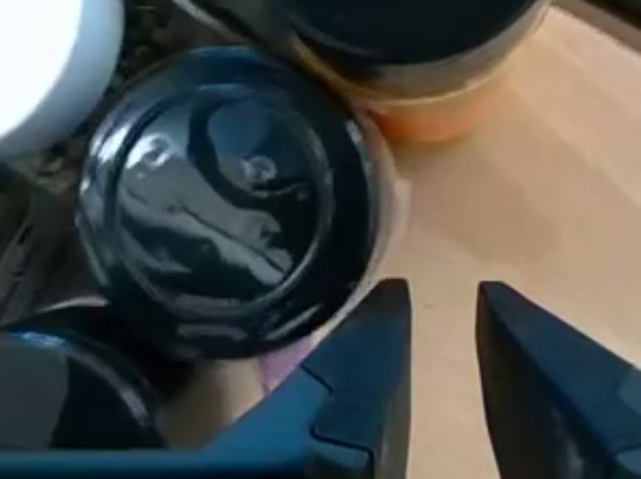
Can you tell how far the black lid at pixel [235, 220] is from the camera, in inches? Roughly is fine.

4 in

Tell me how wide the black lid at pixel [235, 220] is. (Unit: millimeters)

42 mm

